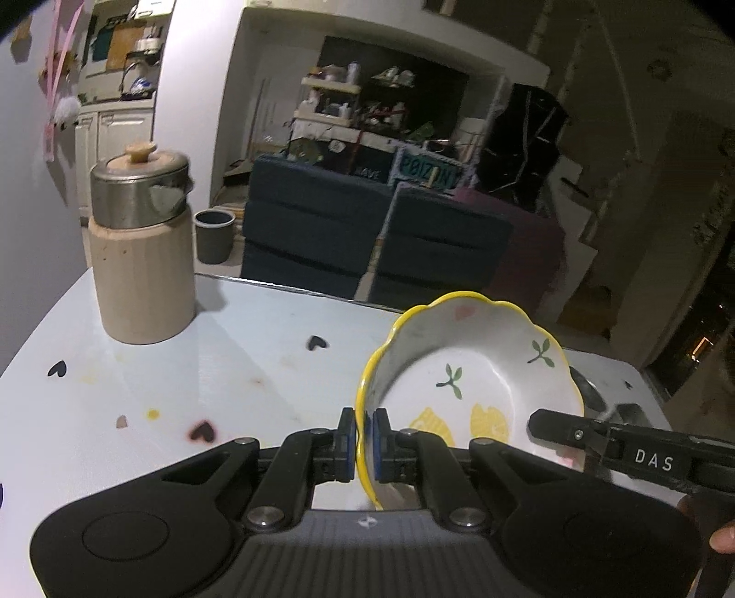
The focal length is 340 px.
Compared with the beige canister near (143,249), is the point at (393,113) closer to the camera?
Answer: No.
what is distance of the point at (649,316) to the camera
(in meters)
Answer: 2.095
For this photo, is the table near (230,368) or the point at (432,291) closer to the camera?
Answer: table near (230,368)
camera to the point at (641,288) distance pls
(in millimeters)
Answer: 2188
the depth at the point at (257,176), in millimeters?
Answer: 810
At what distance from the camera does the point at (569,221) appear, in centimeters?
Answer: 189.9
